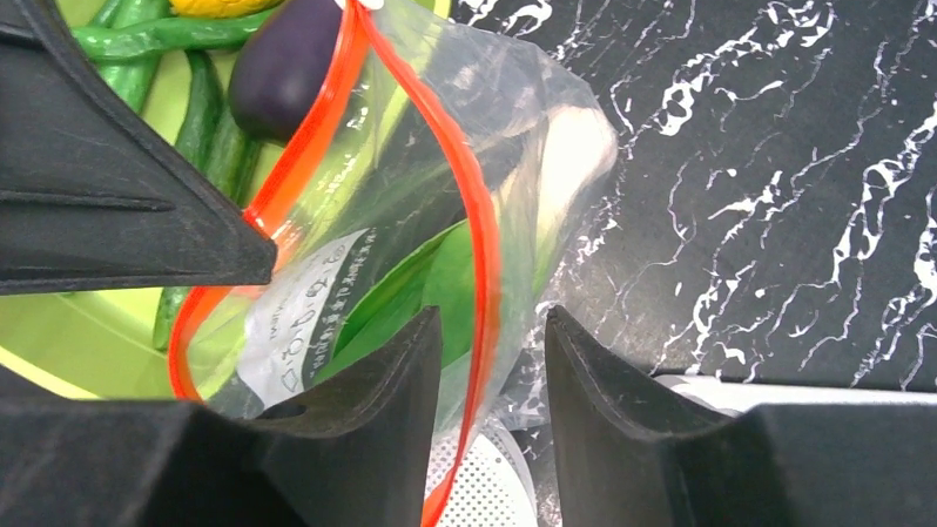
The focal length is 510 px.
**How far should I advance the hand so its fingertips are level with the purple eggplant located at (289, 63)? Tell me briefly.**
Approx. 211 mm.

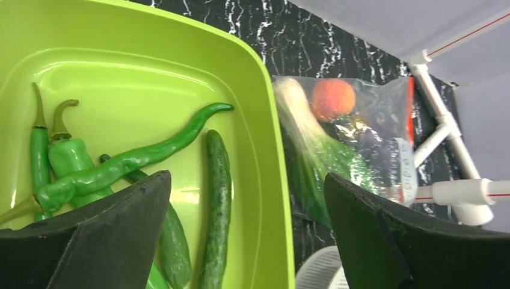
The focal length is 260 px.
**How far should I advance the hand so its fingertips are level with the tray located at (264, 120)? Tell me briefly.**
Approx. 148 mm.

